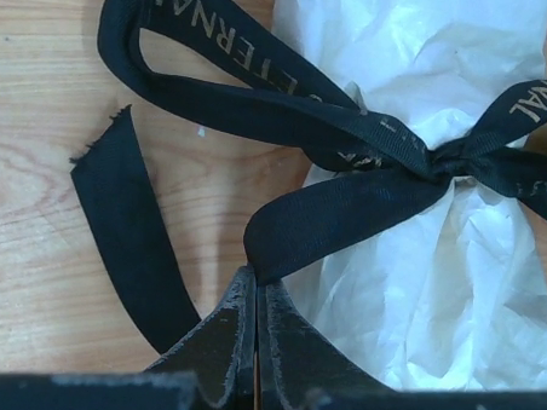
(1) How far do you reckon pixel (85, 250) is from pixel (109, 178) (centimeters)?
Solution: That's roughly 2.8 cm.
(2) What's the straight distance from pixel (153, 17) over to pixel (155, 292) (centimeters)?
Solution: I get 9.6 cm.
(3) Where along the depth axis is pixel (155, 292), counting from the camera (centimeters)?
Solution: Approximately 19.0 cm.
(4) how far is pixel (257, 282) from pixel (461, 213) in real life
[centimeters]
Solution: approx 8.6 cm
